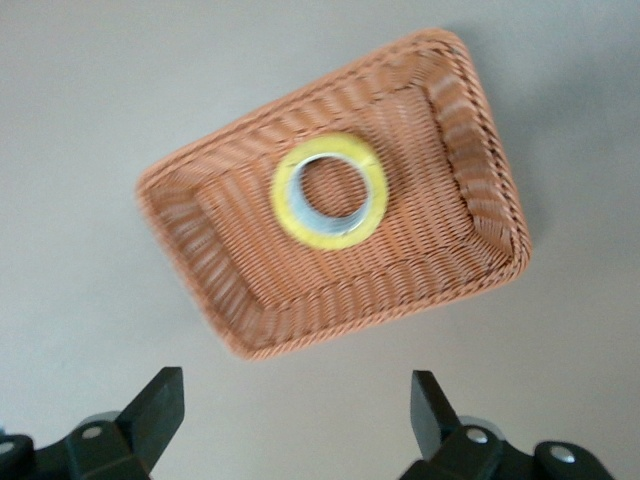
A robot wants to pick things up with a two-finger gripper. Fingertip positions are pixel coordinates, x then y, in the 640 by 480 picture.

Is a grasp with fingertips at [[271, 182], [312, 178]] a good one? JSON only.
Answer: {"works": true}

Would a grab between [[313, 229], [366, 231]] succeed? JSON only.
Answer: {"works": false, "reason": "too_narrow"}

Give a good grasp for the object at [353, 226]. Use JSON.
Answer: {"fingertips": [[275, 158], [311, 178]]}

